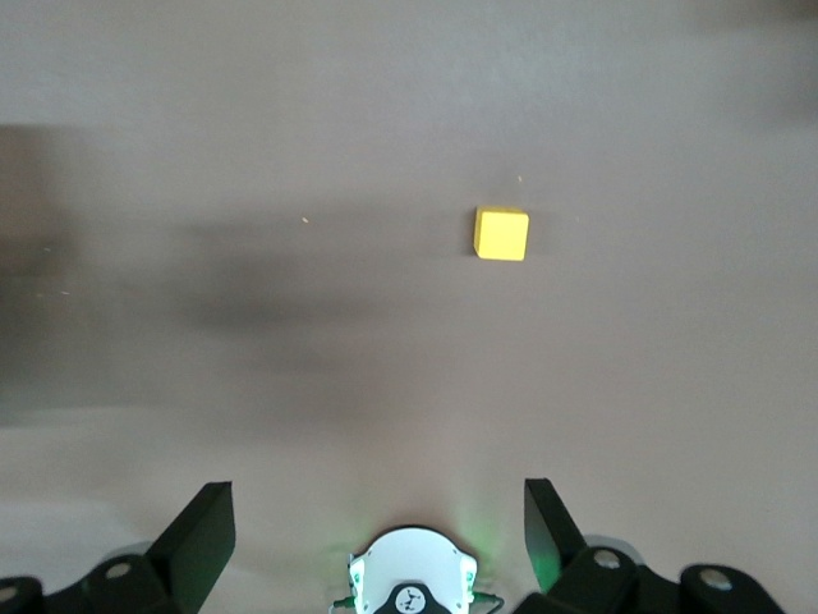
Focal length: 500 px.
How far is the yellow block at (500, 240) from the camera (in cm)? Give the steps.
Real size ≈ 5.4 cm
Edge pixels: (499, 258), (503, 207)
Size in the image = √((503 − 499)² + (258 − 207)²) = 51 px
Distance from the camera = focal length × real size / size in the image = 500 × 5.4 / 51 = 52.9 cm
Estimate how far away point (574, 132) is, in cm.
52.7
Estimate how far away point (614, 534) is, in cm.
71.6
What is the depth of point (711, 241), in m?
0.56
